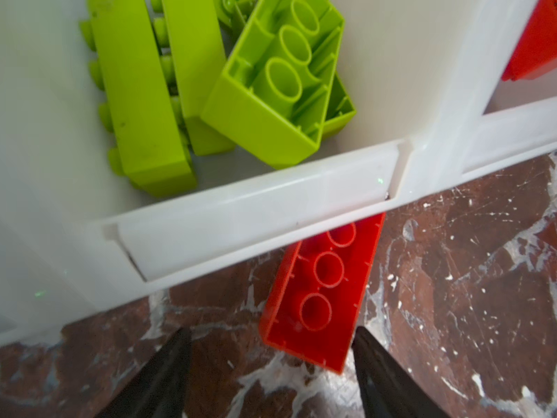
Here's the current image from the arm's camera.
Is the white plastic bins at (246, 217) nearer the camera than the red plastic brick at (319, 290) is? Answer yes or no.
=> Yes
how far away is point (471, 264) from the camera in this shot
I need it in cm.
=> Around 13.4 cm
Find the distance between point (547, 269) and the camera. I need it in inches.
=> Around 5.7 in
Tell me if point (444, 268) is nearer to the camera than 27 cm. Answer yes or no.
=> Yes
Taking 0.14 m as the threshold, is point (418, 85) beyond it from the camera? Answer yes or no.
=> No
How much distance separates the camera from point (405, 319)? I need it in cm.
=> Around 12.0 cm
